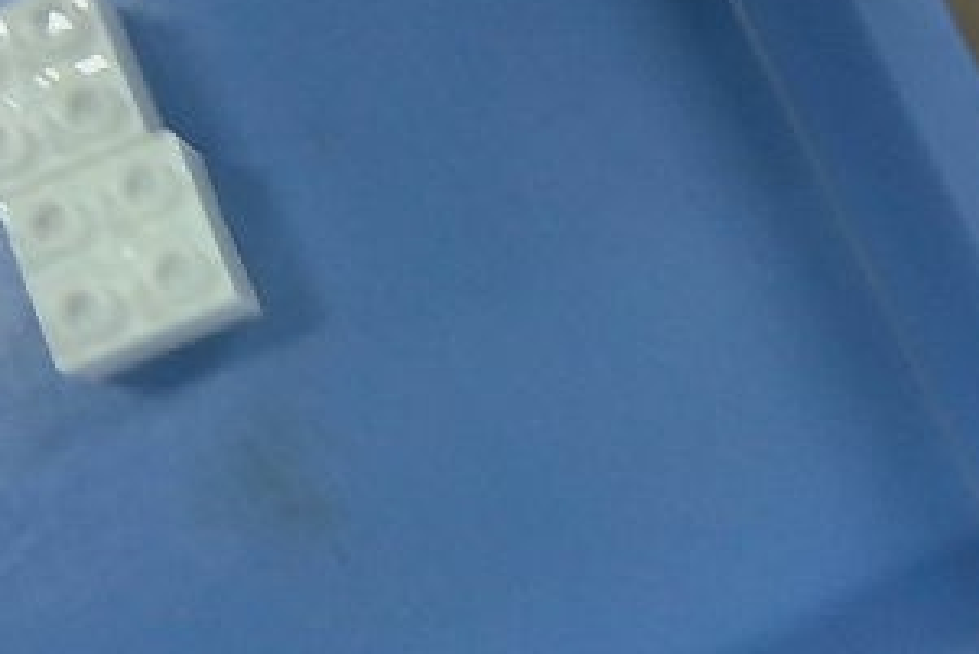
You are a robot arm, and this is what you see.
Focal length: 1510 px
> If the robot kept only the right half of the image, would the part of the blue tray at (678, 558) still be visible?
yes
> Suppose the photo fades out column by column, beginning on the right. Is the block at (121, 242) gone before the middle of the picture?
no
